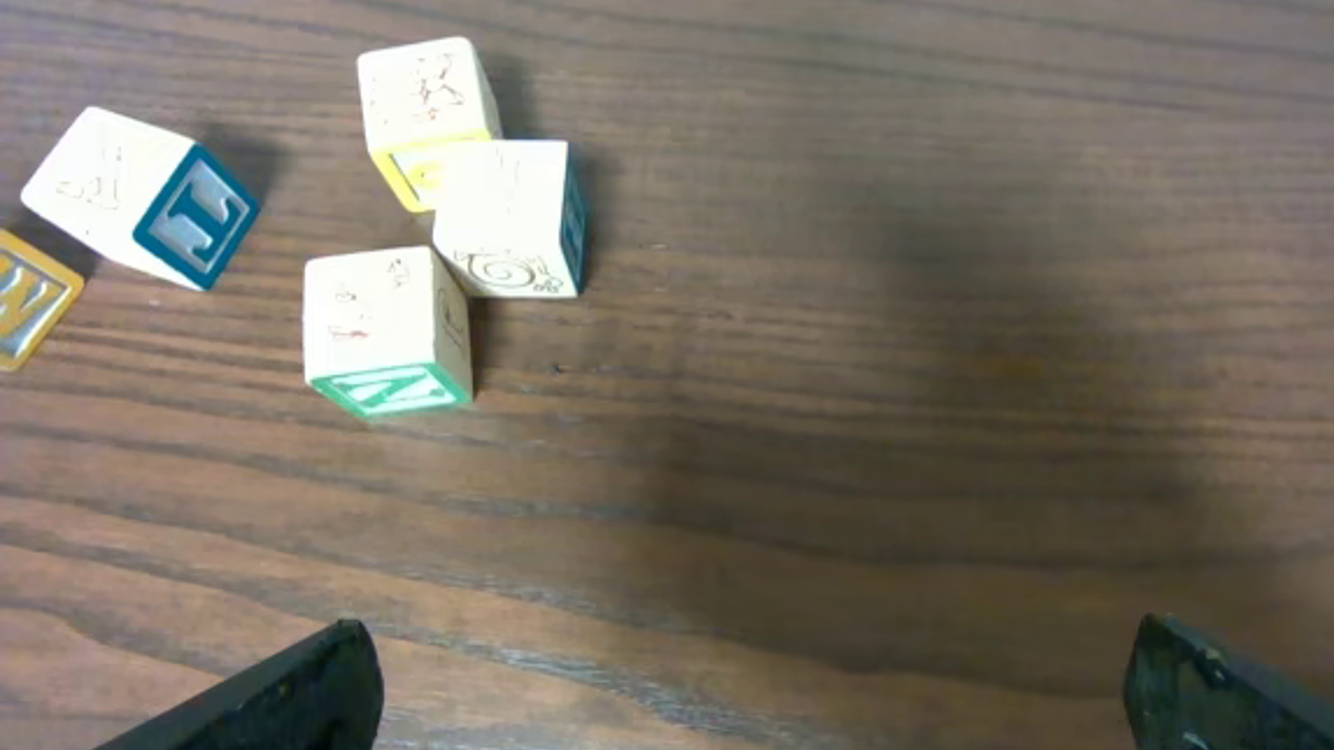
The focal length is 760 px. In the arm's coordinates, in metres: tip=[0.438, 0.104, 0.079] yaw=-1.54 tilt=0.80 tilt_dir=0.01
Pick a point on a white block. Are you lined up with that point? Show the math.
White block: pixel (515, 215)
Going straight down, the gripper lands at: (730, 694)
Error right in the image ≈ -0.053 m
Error up in the image ≈ 0.106 m
Image right, in the arm's axes = (cos(yaw), sin(yaw)) = (cos(-1.54), sin(-1.54)) = (0.031, -1.000)
Image up, in the arm's axes = (-sin(yaw), cos(yaw)) = (1.000, 0.031)
Move = error right × image right + error up × image up = -0.053 × (0.031, -1.000) + 0.106 × (1.000, 0.031) = (0.104, 0.056) m
Goal = tip + move = (0.438, 0.104) + (0.104, 0.056) = (0.542, 0.160) m
Distance to move = √(0.104² + 0.056²) = 0.118 m
Lined up (within 0.02 m)? 0.118 ≥ 0.02, so no
